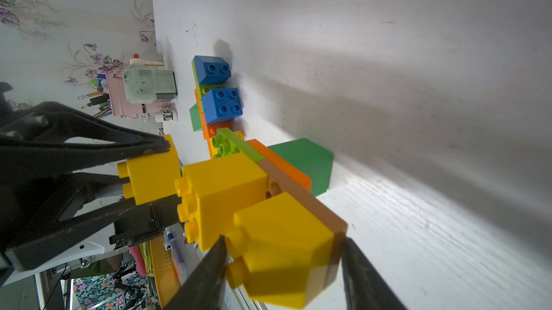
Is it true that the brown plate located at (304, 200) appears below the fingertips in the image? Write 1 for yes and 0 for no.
0.

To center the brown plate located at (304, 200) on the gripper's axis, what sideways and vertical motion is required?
It's 0.010 m to the right and 0.023 m up in the gripper's frame.

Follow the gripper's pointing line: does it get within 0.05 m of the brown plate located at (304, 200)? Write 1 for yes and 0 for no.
1

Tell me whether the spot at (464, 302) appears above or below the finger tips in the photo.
In the photo, the spot at (464, 302) is below the finger tips.

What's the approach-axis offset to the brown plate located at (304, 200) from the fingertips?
About 0.005 m, forward only.

